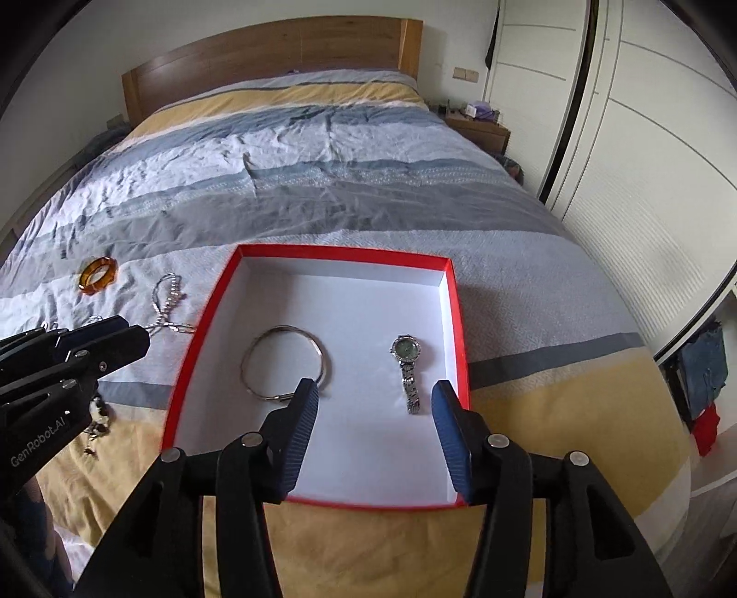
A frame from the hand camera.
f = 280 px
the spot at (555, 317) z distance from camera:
265 millimeters
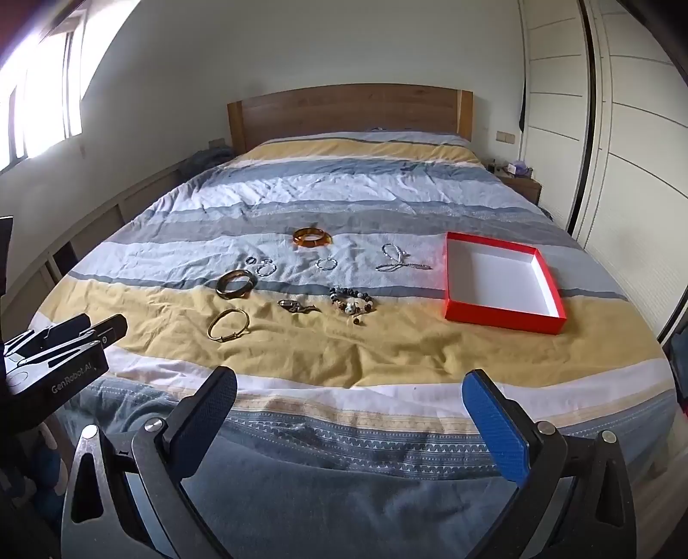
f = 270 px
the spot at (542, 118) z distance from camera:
1211 millimeters
